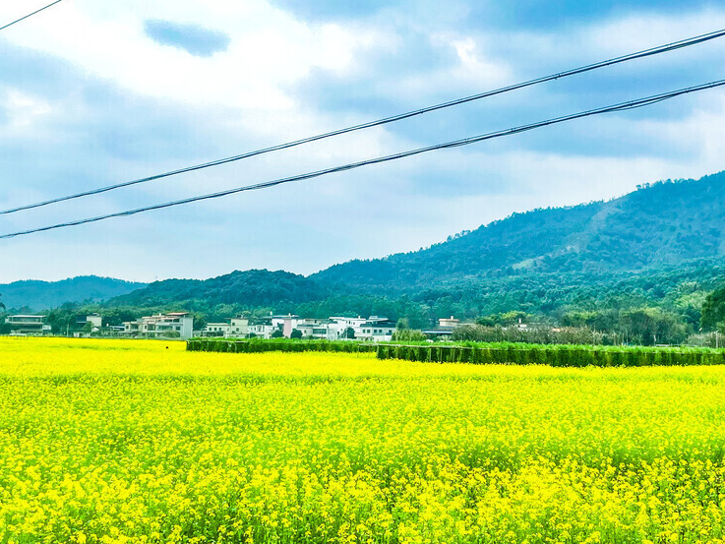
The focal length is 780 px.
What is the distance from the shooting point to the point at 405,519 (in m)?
8.65

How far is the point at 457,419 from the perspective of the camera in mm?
16339

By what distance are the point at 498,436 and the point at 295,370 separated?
54.9ft

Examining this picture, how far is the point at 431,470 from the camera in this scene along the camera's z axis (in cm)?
1115

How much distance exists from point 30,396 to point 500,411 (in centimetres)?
1196

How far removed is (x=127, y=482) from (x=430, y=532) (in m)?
4.15

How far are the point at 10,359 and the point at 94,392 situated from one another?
12914mm

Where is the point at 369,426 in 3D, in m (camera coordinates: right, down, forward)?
(0.13, 2.89, 14.78)

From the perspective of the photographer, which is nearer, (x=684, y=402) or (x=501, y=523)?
(x=501, y=523)

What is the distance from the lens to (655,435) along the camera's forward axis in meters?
13.7

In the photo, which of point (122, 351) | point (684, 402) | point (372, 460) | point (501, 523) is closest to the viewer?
point (501, 523)

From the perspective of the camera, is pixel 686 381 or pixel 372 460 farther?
pixel 686 381

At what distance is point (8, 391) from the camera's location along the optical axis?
21.2 meters

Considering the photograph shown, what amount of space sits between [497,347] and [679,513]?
3665cm

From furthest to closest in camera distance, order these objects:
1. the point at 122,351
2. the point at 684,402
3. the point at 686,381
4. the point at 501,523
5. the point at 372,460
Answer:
1. the point at 122,351
2. the point at 686,381
3. the point at 684,402
4. the point at 372,460
5. the point at 501,523

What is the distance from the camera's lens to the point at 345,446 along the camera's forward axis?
11918 mm

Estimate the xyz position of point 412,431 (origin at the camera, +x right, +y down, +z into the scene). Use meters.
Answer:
(0.89, 2.81, 13.93)

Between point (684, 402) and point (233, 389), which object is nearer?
point (684, 402)

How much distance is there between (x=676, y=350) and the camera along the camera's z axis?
147ft

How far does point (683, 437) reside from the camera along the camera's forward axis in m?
13.5

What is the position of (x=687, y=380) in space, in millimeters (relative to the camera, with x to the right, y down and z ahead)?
(12918, 4306, 31324)

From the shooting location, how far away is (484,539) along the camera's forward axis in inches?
314

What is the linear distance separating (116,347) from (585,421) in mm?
41156
